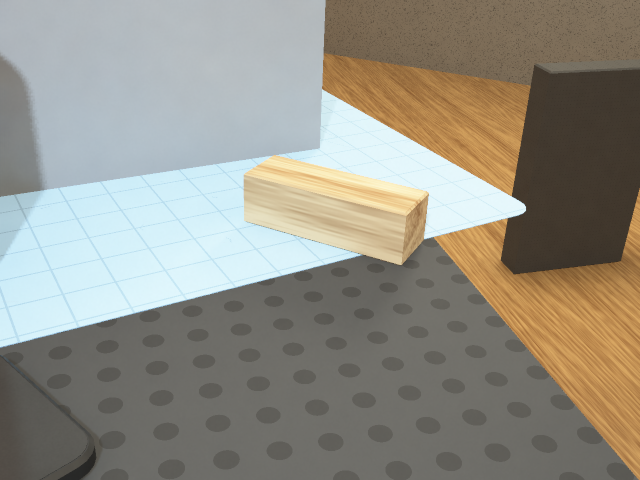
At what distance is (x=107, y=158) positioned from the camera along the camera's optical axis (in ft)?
1.385

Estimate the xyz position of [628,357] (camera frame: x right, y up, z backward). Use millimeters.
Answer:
(682, -260, -1675)

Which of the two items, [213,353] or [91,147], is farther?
[91,147]

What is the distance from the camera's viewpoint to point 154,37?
0.404m

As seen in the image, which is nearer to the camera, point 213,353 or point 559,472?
point 559,472

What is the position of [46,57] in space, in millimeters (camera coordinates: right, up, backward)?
(-139, 93, -384)

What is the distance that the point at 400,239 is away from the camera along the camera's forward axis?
0.348m

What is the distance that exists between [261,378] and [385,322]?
0.062 m

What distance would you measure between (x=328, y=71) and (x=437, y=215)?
3267mm

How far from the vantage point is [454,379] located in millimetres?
283

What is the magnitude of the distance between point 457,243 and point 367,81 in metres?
1.537

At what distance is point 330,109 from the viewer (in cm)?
55.1

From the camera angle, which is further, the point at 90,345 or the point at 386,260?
the point at 386,260

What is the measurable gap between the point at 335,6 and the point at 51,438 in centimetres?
370.4

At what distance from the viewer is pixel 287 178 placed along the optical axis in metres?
0.371

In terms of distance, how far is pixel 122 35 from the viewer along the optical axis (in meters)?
0.396

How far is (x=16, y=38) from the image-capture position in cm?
37.4
